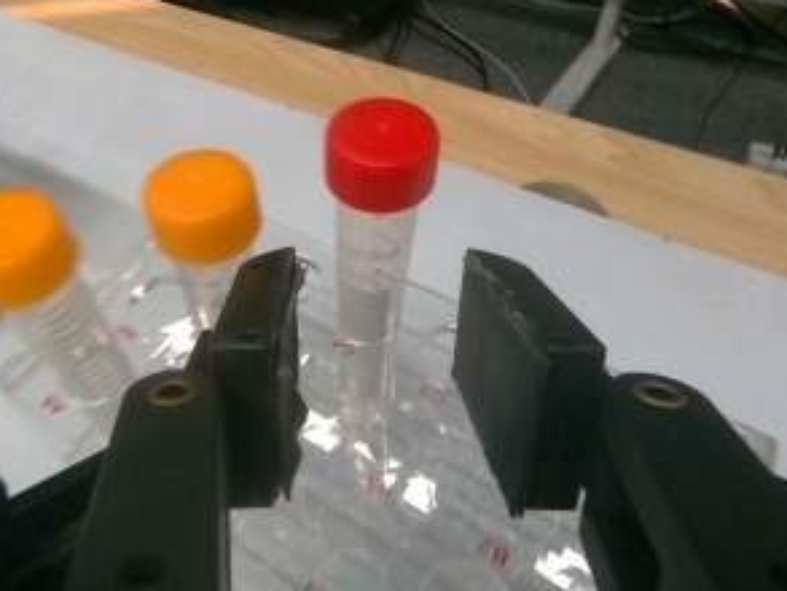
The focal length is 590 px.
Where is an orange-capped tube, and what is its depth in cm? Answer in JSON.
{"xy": [202, 194], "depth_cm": 10.4}
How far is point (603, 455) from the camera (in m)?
0.072
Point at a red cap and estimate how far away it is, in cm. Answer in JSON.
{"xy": [382, 138], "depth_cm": 10.3}
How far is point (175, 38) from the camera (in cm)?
43.6
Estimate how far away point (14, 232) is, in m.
0.100
